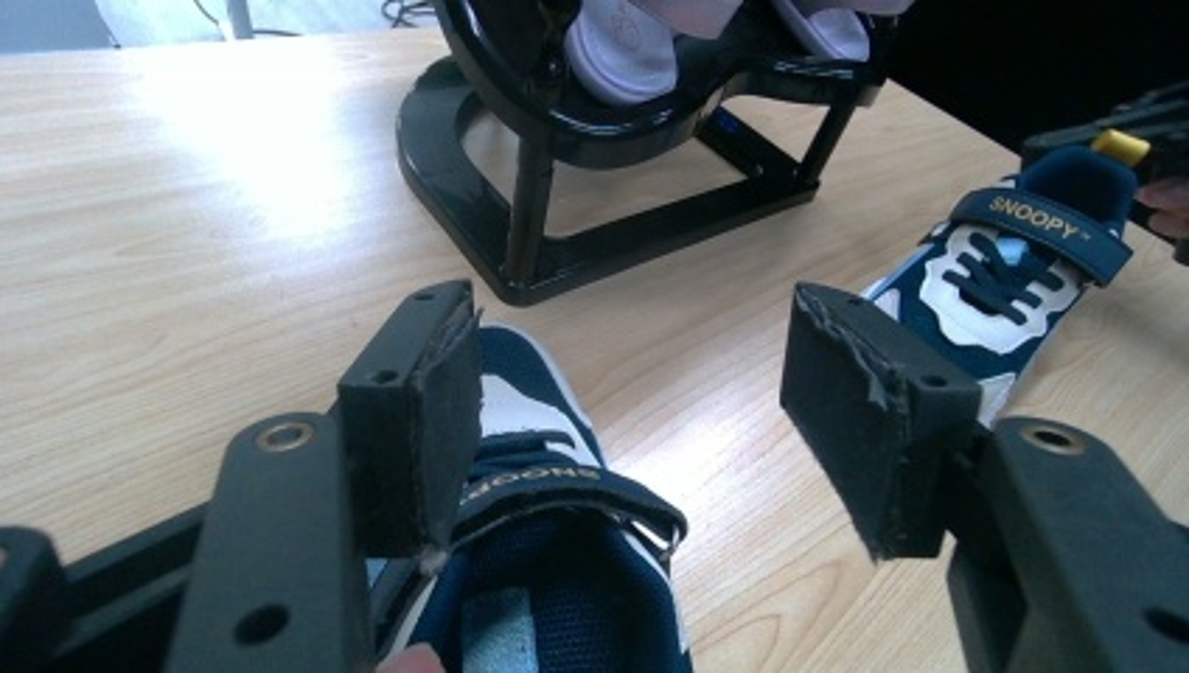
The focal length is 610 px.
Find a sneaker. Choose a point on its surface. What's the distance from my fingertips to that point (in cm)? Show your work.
Where the fingertips would meet: at (620, 310), depth ≈ 10.8 cm
Sneaker: at (980, 293), depth ≈ 31.7 cm
Forward = object depth − fingertip depth = 31.7 − 10.8 = 20.9 cm
Right of the fingertips ≈ 19.8 cm
Down from the fingertips ≈ -1.8 cm
Straight-line distance = √(forward² + right² + down²) = √(20.9² + 19.8² + (-1.8)²) = 28.8 cm
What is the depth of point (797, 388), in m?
0.110
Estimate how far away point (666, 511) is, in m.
0.149
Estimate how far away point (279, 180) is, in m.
0.342
